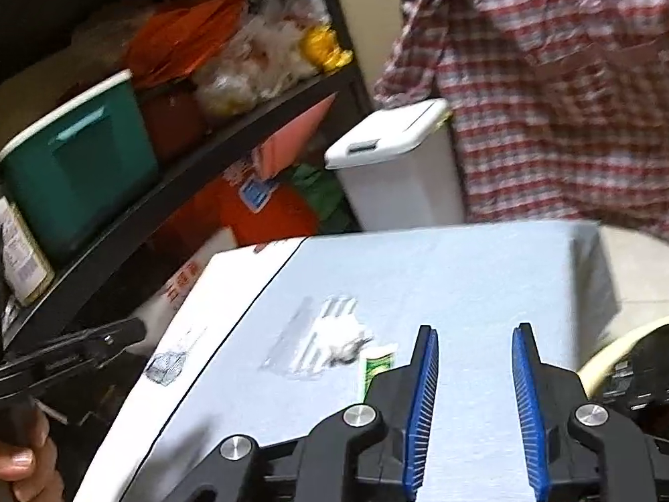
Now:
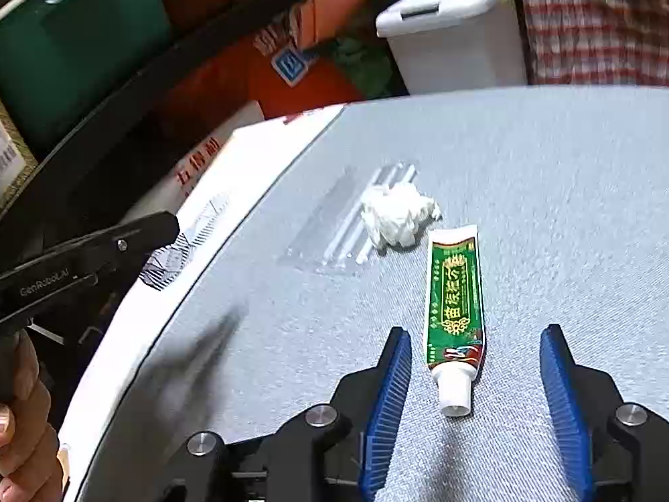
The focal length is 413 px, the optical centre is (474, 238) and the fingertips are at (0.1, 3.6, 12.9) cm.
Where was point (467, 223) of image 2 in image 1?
[389, 343]
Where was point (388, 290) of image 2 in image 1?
[336, 391]
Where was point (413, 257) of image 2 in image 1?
[353, 367]
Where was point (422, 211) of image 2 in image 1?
[358, 335]
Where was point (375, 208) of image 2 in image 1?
[323, 335]
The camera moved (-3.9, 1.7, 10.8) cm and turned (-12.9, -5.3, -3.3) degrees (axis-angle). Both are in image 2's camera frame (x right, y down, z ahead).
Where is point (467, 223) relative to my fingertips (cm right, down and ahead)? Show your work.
In image 1: (389, 343)
Lens distortion: too large to triangulate
Depth by eye ≈ 24.5 cm
Right of the camera = (x - centre x) · depth / focal length = (467 - 474) · 24.5 / 413 = -0.4 cm
Down from the camera = (y - centre y) · depth / focal length = (223 - 238) · 24.5 / 413 = -0.9 cm
From the fingertips = (right, down, depth) - fingertips = (-0.4, -0.9, 24.5) - (0.1, 3.6, 12.9) = (-0.5, -4.5, 11.6) cm
Between the fingers? no
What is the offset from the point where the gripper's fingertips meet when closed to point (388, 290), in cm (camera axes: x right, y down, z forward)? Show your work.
In image 1: (336, 391)
Lens distortion: too large to triangulate
Depth by eye ≈ 22.4 cm
Right of the camera ≈ -4.8 cm
Down from the camera ≈ 2.9 cm
From the fingertips = (right, down, depth) - fingertips = (-4.8, 2.9, 22.4) - (0.1, 3.6, 12.9) = (-4.9, -0.7, 9.5) cm
Between the fingers? no
